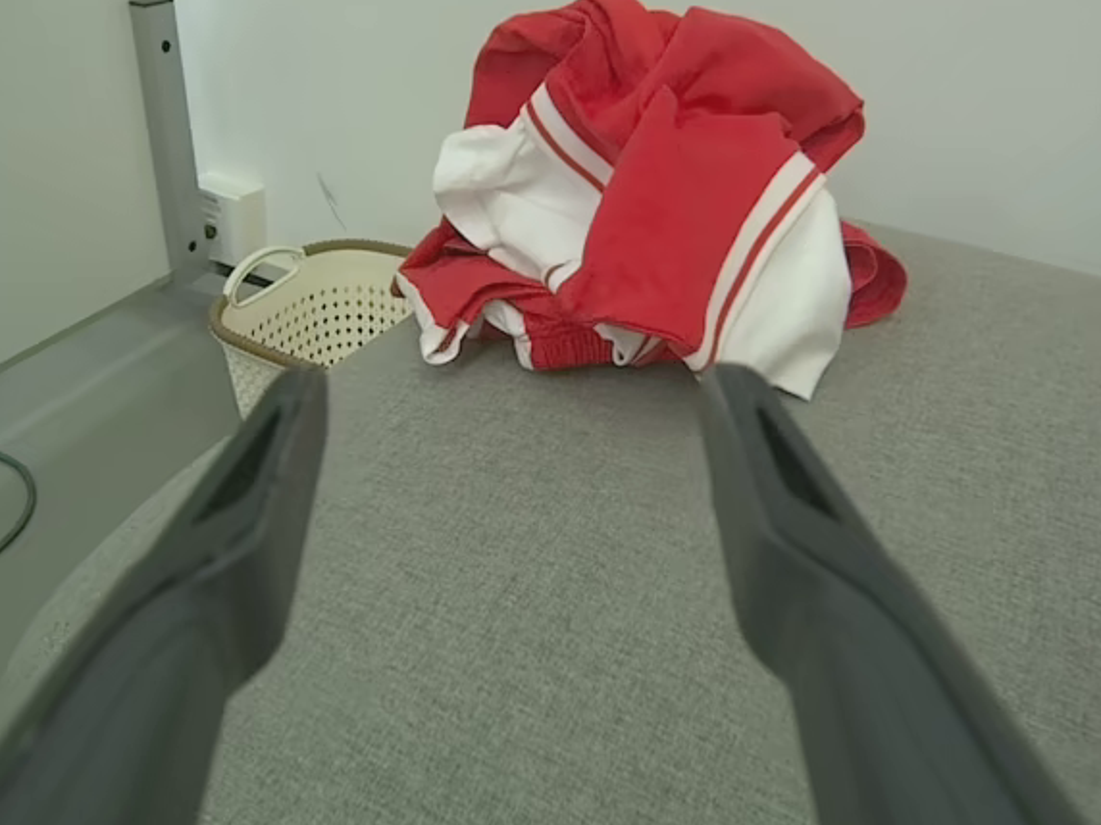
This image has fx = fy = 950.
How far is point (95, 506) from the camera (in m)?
0.769
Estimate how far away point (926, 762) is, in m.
0.064
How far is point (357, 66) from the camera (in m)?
0.871
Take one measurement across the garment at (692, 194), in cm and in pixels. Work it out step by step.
Physical span ~ 16.1 cm
Edges: (434, 170), (838, 208)
Apparent span = sqrt((838 - 434)**2 + (208 - 170)**2) = 406 px
